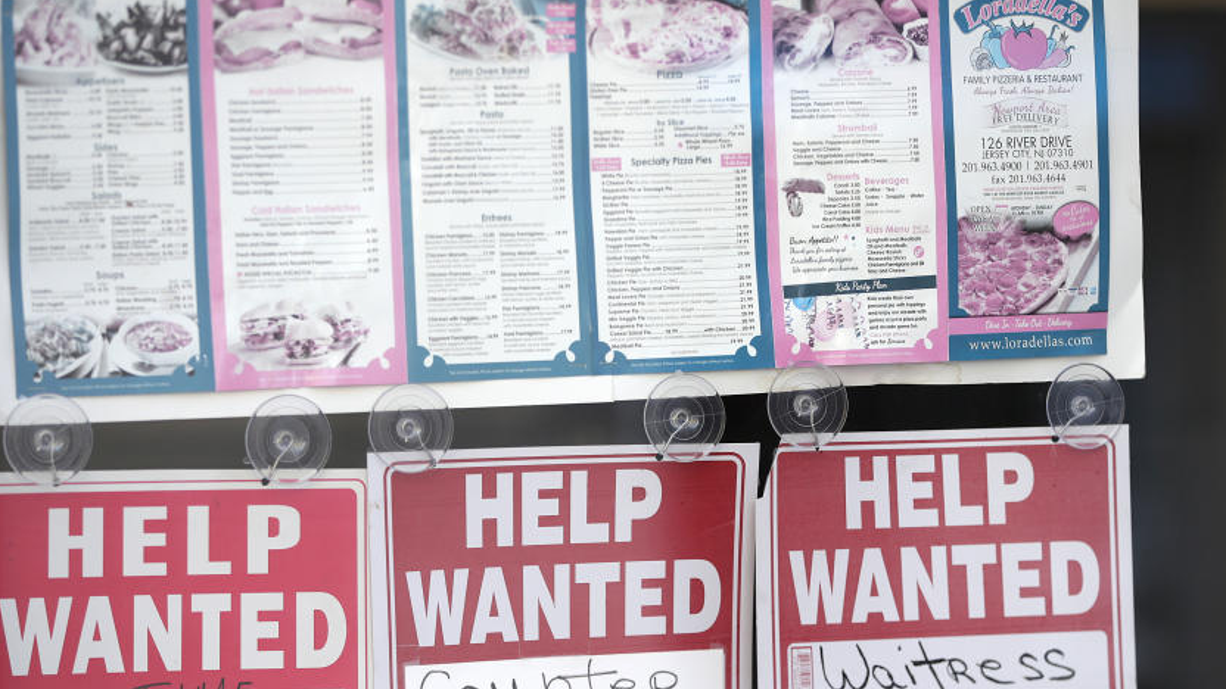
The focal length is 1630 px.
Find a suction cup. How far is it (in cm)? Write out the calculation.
Location: (47, 439)
Edge pixels: (44, 483), (49, 393)
Span in pixels = √((49 - 44)² + (483 - 393)²) = 90 px
Physical span ≈ 6.1 cm
Distance from the camera = focal length × physical span / span in pixels = 1630 × 6.1 / 90 = 110.5 cm
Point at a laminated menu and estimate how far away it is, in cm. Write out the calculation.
Location: (551, 183)
Edge pixels: (12, 200), (1108, 165)
Span in pixels = √((1108 - 12)² + (200 - 165)²) = 1097 px
Physical span ≈ 75.7 cm
Distance from the camera = focal length × physical span / span in pixels = 1630 × 75.7 / 1097 = 112.5 cm
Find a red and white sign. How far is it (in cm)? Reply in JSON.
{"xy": [161, 638], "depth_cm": 112.4}
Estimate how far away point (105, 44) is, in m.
1.107
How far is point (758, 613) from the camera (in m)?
1.150
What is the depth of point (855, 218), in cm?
114.4
